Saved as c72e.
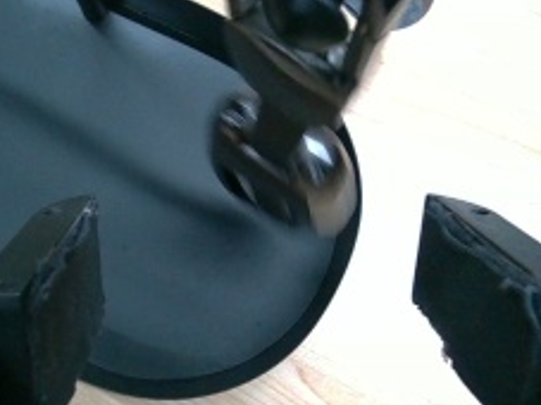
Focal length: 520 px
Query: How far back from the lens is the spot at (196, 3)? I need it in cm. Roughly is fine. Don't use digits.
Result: Twenty-two centimetres.
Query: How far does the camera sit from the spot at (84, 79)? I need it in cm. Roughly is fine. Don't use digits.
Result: Twenty-three centimetres.
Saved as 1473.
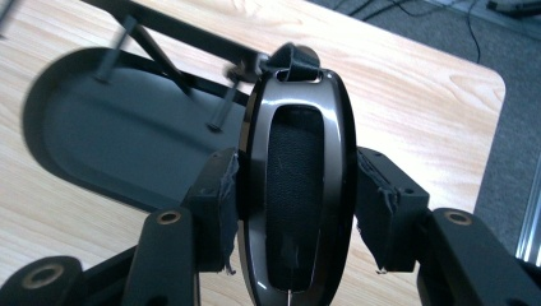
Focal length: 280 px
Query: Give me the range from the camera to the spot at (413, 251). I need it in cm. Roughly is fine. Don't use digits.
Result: Seven centimetres.
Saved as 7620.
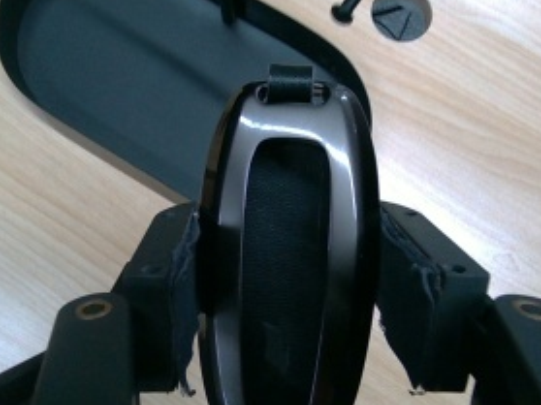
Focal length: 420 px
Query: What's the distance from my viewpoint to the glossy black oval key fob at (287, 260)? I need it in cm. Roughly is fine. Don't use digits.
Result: Nine centimetres.
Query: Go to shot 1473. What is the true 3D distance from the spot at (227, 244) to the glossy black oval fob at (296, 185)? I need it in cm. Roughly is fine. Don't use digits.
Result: Three centimetres.
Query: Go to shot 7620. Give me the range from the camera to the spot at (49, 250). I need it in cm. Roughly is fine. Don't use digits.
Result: Thirty-one centimetres.
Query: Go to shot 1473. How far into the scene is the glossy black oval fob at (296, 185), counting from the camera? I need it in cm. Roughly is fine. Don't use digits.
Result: Nine centimetres.
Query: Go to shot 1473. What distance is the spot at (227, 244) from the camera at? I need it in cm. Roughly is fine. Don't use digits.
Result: Eight centimetres.
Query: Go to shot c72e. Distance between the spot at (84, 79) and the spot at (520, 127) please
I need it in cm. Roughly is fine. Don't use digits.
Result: Twenty centimetres.
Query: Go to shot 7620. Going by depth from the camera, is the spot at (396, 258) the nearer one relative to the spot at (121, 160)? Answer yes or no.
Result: Yes.
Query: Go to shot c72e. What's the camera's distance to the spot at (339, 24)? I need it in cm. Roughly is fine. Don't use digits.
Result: Thirteen centimetres.
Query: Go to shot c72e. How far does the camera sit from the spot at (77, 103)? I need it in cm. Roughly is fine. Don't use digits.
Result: Twenty-three centimetres.
